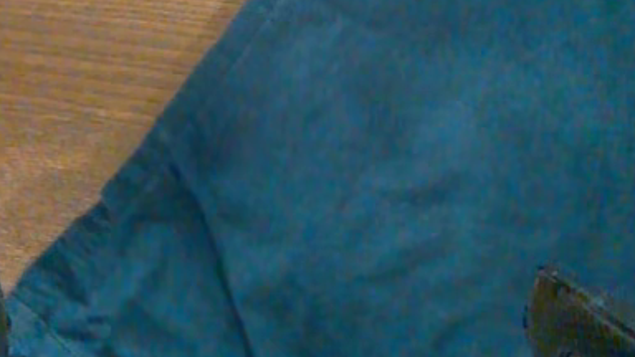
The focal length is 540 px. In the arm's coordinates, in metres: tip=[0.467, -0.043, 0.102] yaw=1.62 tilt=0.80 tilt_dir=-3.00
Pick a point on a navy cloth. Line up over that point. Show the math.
Navy cloth: at (488, 98)
Spot straight below the gripper: (292, 299)
Gap right in the image ~ 0.078 m
Gap up in the image ~ 0.077 m
Image right, in the arm's axes = (cos(yaw), sin(yaw)) = (cos(1.62), sin(1.62)) = (-0.049, 0.999)
Image up, in the arm's axes = (-sin(yaw), cos(yaw)) = (-0.999, -0.049)
Move = gap right * image right + gap up * image up = 0.078 * (-0.049, 0.999) + 0.077 * (-0.999, -0.049) = (-0.081, 0.074) m
Target = tip + move = (0.467, -0.043) + (-0.081, 0.074) = (0.386, 0.031) m
Length of the move = sqrt((-0.081)**2 + 0.074**2) = 0.110 m
Lined up before the move (within 0.02 m)? 0.110 >= 0.02, so no
